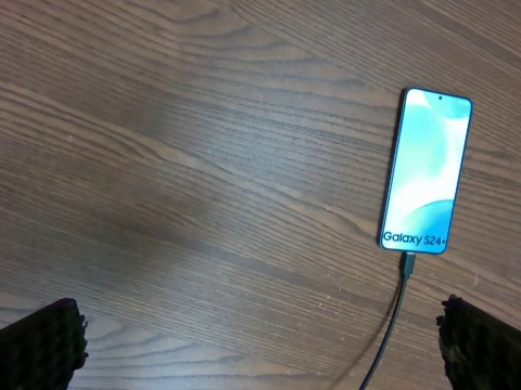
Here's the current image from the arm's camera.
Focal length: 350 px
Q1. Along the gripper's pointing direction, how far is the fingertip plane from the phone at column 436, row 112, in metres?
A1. 0.267 m along the approach axis.

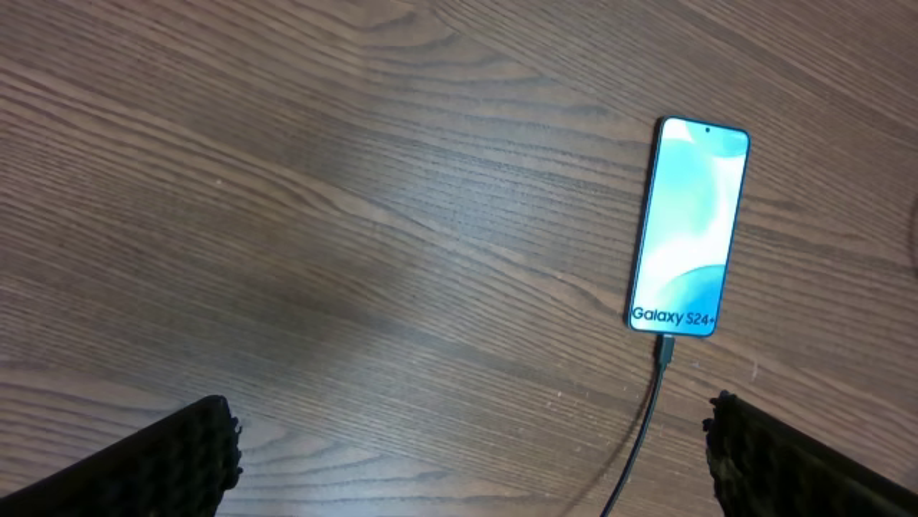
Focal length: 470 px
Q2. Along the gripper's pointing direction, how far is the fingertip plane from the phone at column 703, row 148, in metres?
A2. 0.268 m along the approach axis.

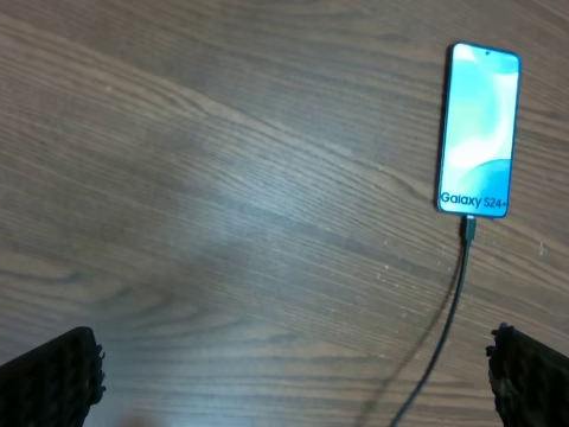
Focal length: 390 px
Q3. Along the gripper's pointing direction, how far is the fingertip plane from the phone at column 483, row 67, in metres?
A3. 0.310 m along the approach axis.

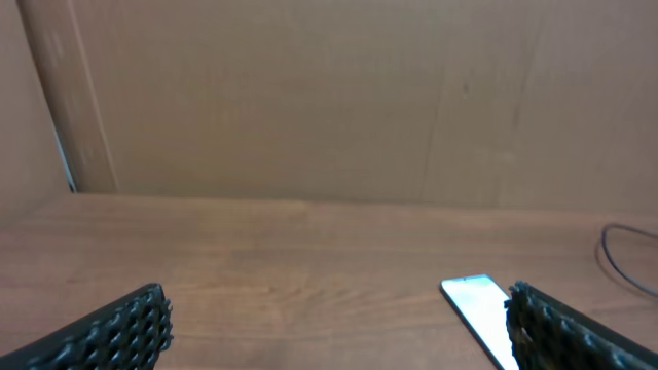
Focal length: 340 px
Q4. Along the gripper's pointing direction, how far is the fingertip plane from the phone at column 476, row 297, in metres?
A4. 0.244 m along the approach axis.

